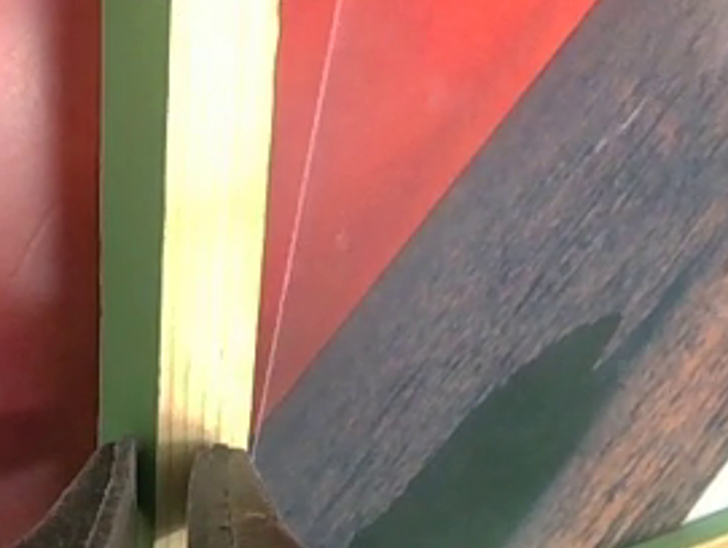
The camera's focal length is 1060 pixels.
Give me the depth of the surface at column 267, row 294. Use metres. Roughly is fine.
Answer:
0.17 m
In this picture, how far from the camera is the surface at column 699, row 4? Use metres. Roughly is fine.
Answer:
0.21 m
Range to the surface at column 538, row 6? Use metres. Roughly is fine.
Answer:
0.18 m
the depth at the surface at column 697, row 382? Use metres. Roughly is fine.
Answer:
0.26 m
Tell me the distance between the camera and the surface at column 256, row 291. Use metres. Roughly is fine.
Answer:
0.14 m
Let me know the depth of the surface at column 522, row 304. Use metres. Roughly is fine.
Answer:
0.21 m
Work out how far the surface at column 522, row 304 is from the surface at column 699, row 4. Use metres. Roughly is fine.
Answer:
0.06 m
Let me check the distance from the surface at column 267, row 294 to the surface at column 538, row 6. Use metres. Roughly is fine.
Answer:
0.07 m
